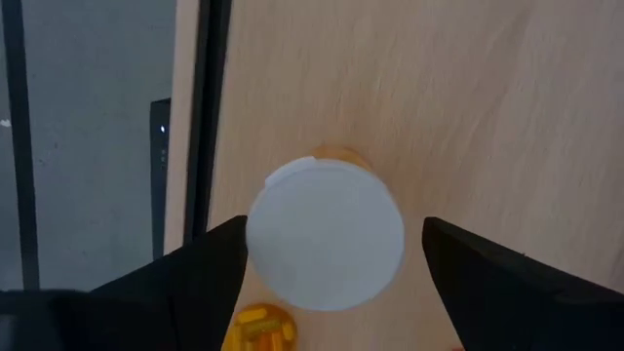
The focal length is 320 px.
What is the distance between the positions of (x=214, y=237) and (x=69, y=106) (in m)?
1.011

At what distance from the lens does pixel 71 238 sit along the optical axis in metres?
0.945

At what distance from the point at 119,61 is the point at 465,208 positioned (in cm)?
91.8

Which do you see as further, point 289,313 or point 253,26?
point 289,313

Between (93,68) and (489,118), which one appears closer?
(489,118)

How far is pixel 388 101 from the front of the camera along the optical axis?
13.7cm

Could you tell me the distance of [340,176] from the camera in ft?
0.257

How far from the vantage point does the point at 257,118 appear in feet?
0.469

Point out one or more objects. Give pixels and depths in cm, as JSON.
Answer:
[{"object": "white-capped medicine bottle", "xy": [327, 234], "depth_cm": 8.2}]

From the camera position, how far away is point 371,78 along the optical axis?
0.135 m

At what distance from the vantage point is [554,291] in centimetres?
6.0

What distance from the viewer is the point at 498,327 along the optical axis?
0.238 ft

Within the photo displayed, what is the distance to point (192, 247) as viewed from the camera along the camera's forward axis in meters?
0.079

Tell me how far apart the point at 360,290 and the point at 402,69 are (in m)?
0.094

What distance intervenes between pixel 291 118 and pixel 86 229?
1056 millimetres

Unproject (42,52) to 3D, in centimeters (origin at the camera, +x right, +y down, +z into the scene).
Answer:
(-70.2, -32.6, 80.7)

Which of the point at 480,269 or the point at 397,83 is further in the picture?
the point at 397,83

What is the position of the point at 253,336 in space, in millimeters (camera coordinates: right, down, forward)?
(-32, 82, 163)
